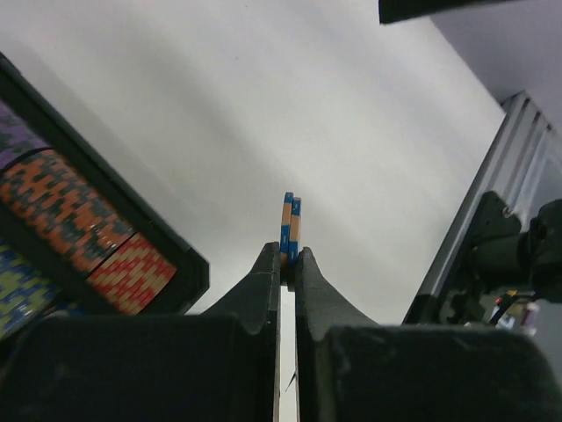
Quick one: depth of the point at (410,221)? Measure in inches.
15

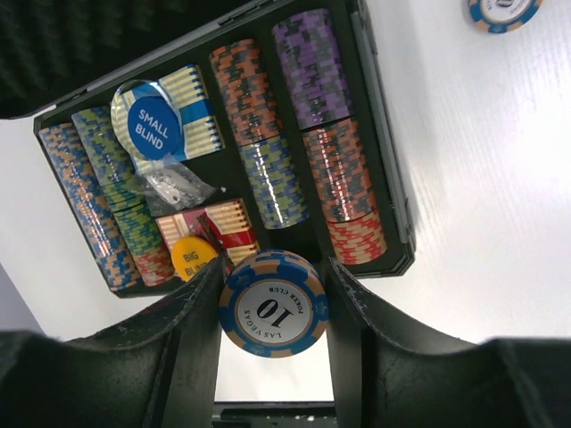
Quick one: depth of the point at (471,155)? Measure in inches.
10

